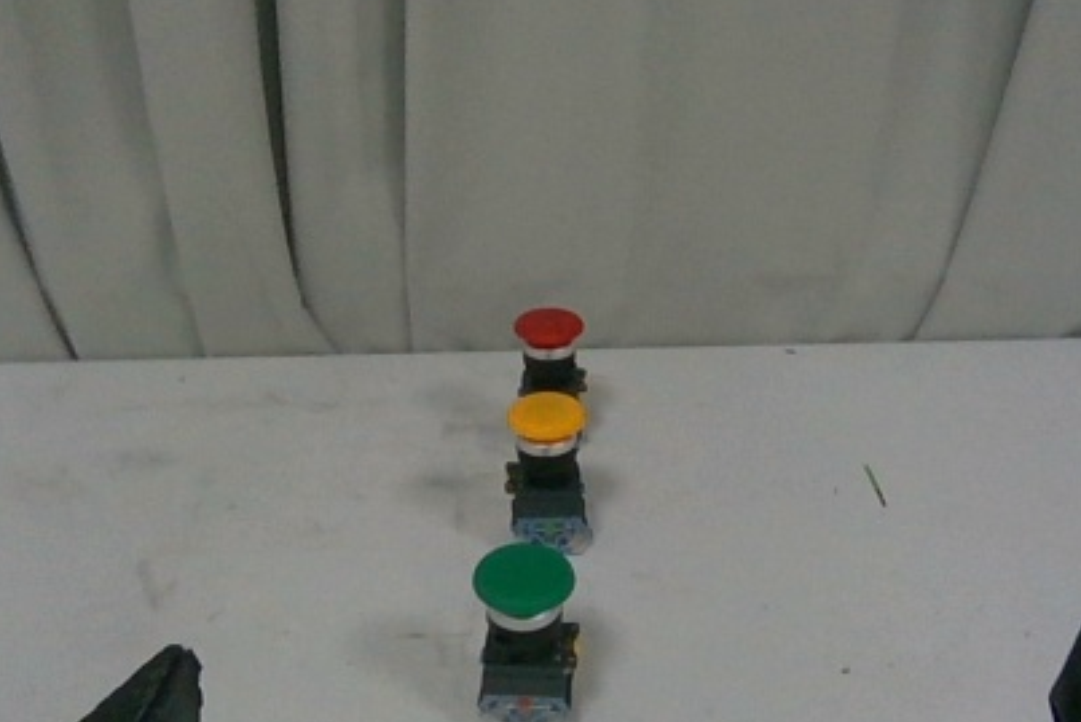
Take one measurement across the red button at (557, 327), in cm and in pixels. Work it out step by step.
True size: about 3.6 cm
Endpoints: (516, 327), (583, 327)
Apparent size = 583 - 516 = 67 px
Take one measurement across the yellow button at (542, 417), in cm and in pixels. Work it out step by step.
True size: about 3.3 cm
Endpoints: (510, 417), (583, 417)
Apparent size = 583 - 510 = 73 px
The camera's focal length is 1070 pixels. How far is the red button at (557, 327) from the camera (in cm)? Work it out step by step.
Distance from the camera = focal length * true size / apparent size = 1070 * 3.6 / 67 = 57.5 cm
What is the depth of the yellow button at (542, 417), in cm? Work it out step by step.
Distance from the camera = focal length * true size / apparent size = 1070 * 3.3 / 73 = 48.4 cm
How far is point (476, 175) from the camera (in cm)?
62.4
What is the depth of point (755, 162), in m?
0.619
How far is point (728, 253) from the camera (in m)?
0.658
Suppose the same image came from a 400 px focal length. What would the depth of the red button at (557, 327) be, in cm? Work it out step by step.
Distance from the camera = focal length * true size / apparent size = 400 * 3.6 / 67 = 21.5 cm
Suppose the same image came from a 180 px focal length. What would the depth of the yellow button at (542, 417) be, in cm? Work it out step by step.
Distance from the camera = focal length * true size / apparent size = 180 * 3.3 / 73 = 8.1 cm
